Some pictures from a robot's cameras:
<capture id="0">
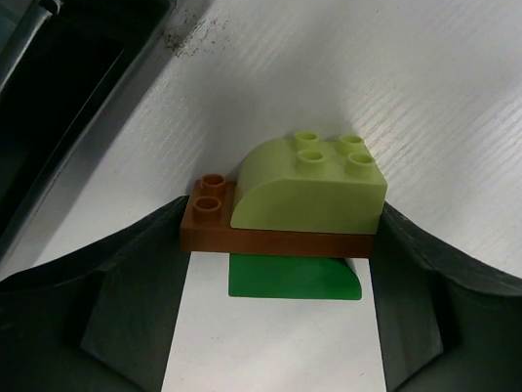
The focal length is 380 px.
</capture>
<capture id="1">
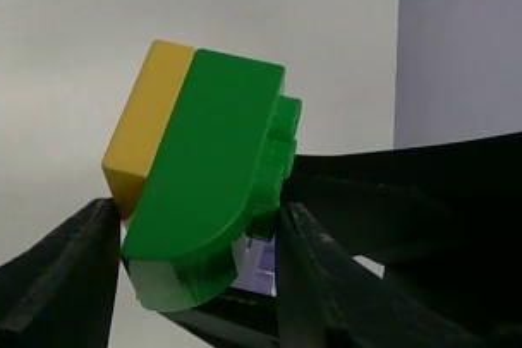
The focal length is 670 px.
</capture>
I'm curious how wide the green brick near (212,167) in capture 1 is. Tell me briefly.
1.0 inches, roughly.

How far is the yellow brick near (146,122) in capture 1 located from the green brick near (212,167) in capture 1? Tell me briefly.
Roughly 0.6 inches in a straight line.

